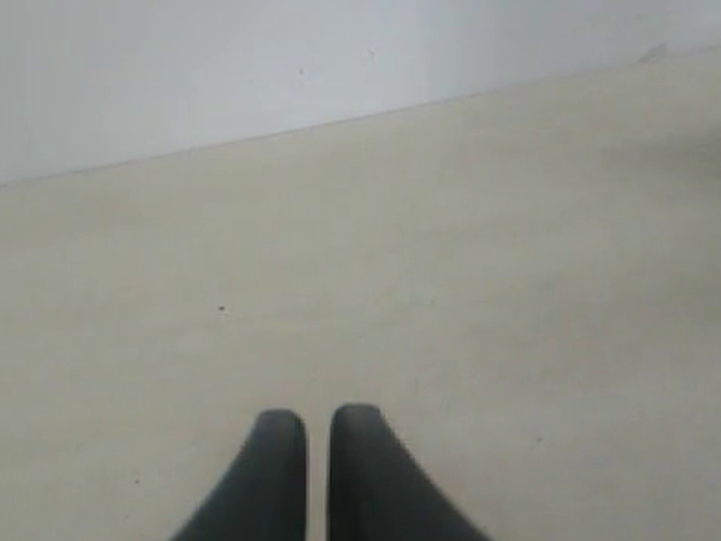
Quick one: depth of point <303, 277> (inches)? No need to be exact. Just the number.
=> 20
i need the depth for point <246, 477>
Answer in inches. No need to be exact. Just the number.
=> 4
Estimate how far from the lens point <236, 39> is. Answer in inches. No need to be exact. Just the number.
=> 26
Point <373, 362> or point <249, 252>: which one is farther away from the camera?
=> point <249, 252>
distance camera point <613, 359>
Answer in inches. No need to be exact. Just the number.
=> 17
